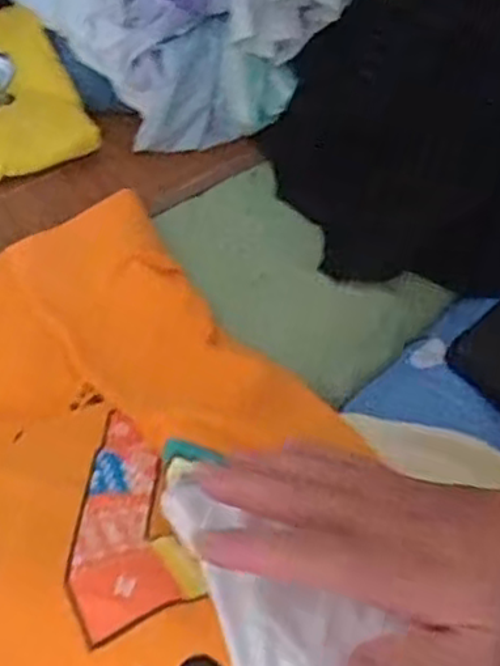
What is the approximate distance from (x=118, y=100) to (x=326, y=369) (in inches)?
11.10

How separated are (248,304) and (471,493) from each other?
0.266m

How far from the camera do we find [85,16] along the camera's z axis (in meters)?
0.642

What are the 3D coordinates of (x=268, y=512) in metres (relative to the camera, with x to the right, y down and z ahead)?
(0.007, 0.076, 0.371)

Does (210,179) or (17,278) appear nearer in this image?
(17,278)

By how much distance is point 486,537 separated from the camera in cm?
34.6

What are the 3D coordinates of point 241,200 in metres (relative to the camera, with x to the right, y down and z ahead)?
(-0.007, -0.110, 0.653)

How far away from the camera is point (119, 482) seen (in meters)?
0.438

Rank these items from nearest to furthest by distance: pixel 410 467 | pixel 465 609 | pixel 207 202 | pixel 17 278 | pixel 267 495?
pixel 465 609 < pixel 267 495 < pixel 410 467 < pixel 17 278 < pixel 207 202

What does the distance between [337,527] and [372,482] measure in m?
0.031

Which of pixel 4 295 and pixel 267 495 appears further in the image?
pixel 4 295

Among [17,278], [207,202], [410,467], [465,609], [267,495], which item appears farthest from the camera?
[207,202]

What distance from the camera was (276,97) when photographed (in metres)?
0.653

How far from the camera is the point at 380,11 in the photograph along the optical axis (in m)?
0.671

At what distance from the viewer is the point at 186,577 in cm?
39.0

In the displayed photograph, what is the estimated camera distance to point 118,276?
0.569m

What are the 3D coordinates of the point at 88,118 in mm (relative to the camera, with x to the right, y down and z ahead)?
(-138, -182, 645)

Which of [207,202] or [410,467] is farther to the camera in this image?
[207,202]

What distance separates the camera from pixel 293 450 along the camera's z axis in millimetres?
397

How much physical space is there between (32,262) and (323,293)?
22.1 centimetres

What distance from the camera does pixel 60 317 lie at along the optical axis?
0.549m

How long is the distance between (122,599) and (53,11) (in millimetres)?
498

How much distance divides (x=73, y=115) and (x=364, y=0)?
271 millimetres
